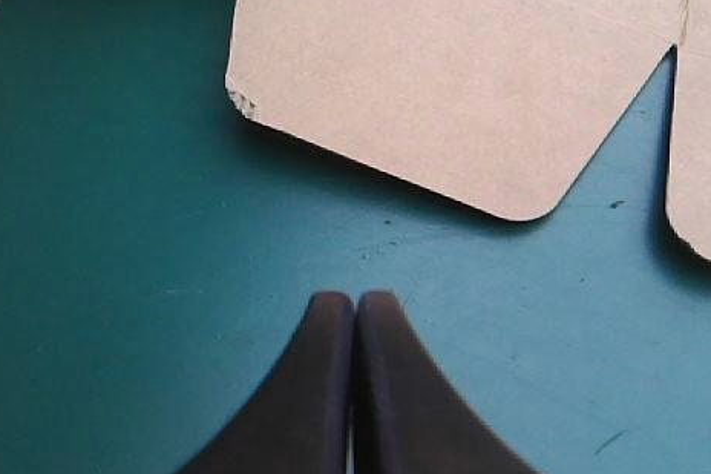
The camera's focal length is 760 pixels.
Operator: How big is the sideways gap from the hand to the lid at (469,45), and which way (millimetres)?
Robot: 47 right
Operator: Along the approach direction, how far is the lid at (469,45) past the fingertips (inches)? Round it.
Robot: 7
